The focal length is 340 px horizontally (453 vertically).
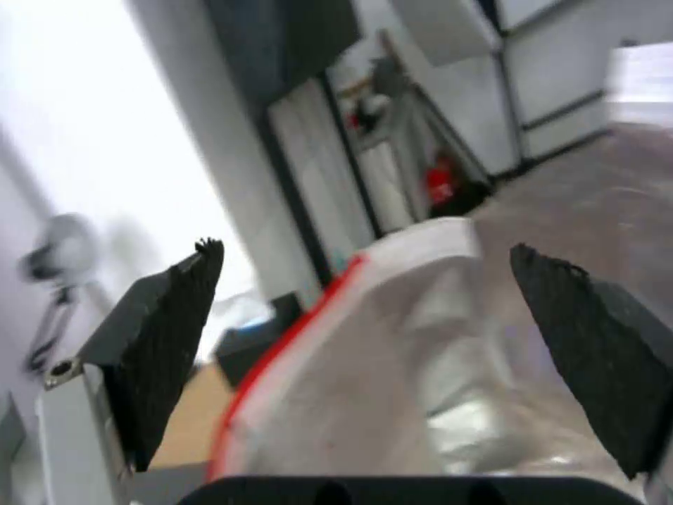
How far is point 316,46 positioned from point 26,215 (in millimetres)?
889

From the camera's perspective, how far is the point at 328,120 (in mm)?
1279

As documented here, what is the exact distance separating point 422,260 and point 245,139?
0.726m

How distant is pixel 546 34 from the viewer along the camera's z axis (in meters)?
2.763

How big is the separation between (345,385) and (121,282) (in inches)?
37.43

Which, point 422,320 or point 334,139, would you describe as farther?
point 334,139

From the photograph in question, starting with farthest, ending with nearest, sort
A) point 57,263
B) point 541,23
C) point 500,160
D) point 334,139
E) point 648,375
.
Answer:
point 500,160, point 541,23, point 334,139, point 57,263, point 648,375

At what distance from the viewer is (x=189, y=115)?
2.481 feet

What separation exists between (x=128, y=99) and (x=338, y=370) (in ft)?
2.396

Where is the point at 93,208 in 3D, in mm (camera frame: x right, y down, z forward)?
(-656, -89, 916)

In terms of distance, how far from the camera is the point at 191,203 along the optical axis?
0.811 m

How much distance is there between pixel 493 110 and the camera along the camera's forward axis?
9.891 feet

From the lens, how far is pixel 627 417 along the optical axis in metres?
0.074

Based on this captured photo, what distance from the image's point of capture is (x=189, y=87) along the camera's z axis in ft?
2.520

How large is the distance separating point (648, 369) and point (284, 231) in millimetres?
946

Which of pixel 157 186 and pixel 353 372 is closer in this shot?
pixel 353 372

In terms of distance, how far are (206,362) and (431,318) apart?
0.879 metres

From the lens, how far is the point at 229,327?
86.9 cm

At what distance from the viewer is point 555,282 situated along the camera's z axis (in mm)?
98

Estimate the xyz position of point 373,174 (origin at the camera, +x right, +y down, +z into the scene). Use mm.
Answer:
(198, -317, 1845)

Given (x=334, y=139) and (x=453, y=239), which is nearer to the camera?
(x=453, y=239)

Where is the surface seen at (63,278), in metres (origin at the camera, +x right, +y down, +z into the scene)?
(-0.625, 0.045, 0.776)

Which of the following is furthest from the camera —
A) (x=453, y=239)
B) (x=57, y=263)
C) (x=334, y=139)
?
(x=334, y=139)
